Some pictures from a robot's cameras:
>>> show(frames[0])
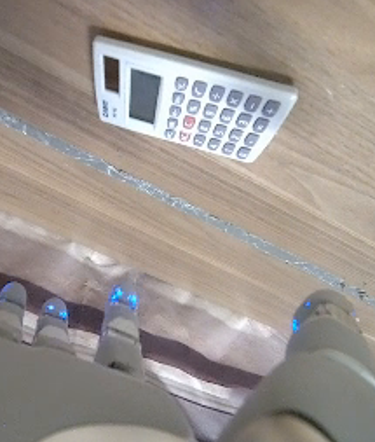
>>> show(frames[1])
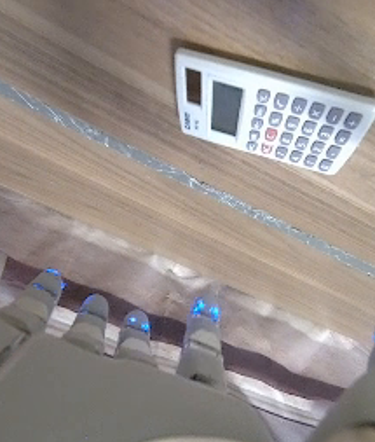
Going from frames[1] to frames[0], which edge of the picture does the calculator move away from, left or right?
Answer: Right
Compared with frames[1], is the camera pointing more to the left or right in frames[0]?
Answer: Right
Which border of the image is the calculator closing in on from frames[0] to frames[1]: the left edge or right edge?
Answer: Right edge
